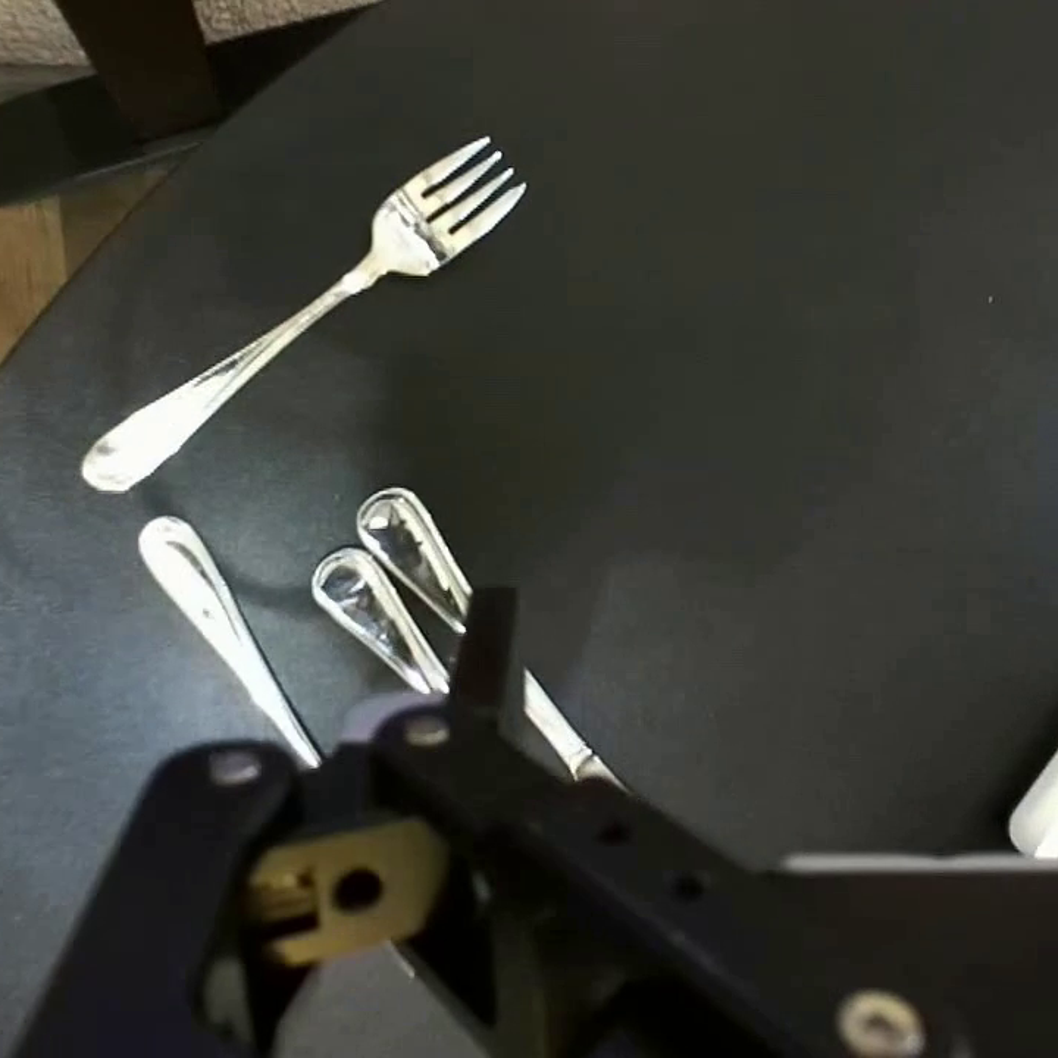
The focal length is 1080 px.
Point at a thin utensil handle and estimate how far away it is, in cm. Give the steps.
Position in the image: (140, 443)
Opposite edges: (89, 483), (372, 266)
Size in pixels = sqrt((372 - 89)^2 + (483 - 266)^2) = 357 px
Actual size ≈ 11.5 cm
Distance = focal length * actual size / size in pixels = 1080 * 11.5 / 357 = 34.8 cm
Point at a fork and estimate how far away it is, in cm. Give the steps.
Position in the image: (441, 210)
Opposite edges: (84, 479), (476, 185)
Size in pixels = sqrt((476 - 84)^2 + (479 - 185)^2) = 490 px
Actual size ≈ 16.1 cm
Distance = focal length * actual size / size in pixels = 1080 * 16.1 / 490 = 35.5 cm
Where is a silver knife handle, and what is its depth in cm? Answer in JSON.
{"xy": [356, 592], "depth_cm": 36.5}
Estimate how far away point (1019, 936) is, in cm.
8.8
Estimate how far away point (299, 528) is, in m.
0.359
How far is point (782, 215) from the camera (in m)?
0.398
